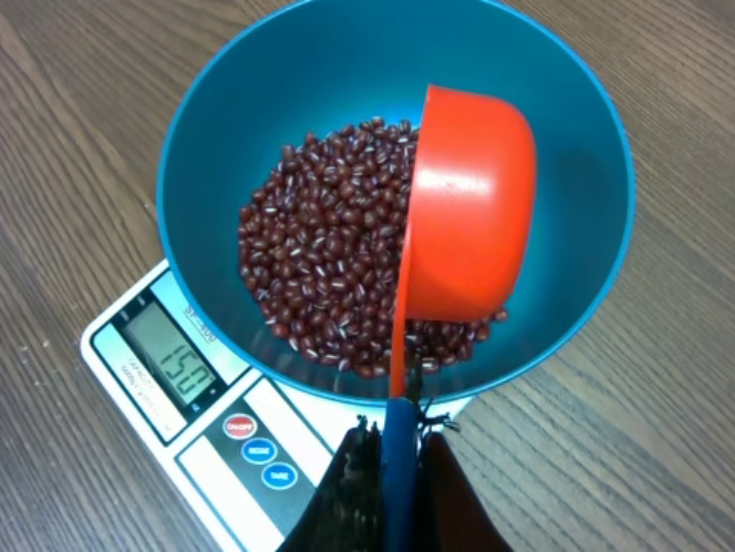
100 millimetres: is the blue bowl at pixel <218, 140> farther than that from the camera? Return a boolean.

True

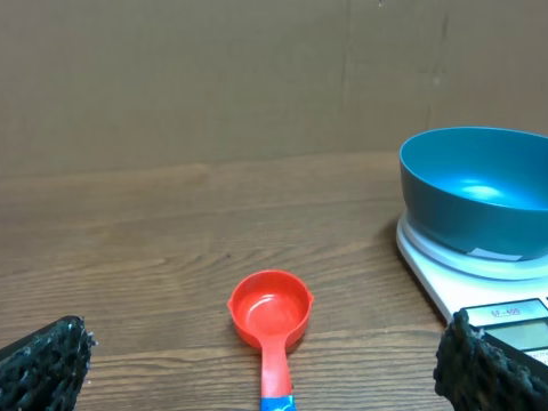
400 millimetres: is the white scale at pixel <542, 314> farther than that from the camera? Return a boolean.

False

